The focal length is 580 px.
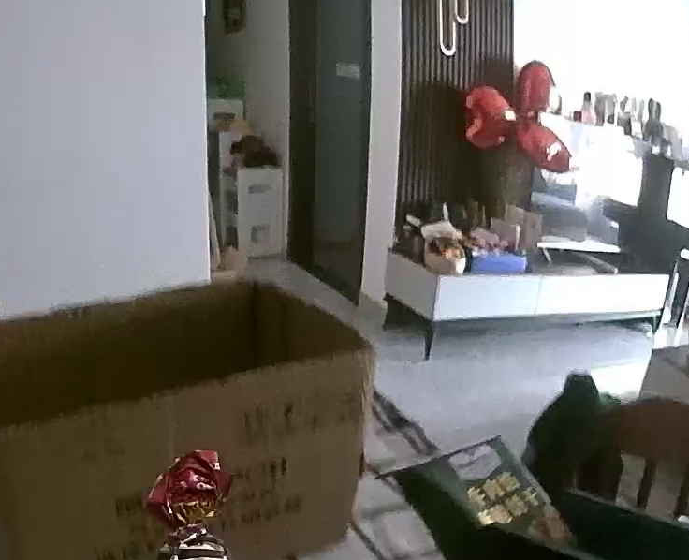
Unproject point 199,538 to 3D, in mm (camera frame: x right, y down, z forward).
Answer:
(-29, 54, 109)

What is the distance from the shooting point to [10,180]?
1.181m

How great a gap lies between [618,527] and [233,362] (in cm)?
34.0

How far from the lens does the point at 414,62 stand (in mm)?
2465

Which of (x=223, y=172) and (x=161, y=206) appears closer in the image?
(x=161, y=206)

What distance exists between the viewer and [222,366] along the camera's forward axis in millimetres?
438

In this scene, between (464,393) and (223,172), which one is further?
(223,172)

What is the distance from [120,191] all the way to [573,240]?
2590 millimetres

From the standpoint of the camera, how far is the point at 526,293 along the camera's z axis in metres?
2.627

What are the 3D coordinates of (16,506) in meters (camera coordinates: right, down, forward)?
(-0.152, 0.102, 0.222)

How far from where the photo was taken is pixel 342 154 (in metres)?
3.185

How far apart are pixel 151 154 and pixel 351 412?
46.50 inches

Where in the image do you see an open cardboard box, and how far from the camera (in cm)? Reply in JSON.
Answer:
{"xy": [165, 434], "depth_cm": 26.1}

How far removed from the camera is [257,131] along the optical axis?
153.94 inches

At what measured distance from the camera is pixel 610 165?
3189mm

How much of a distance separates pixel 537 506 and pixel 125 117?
134.6cm

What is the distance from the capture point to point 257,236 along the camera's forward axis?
3.684 meters

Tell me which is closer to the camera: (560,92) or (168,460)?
(168,460)
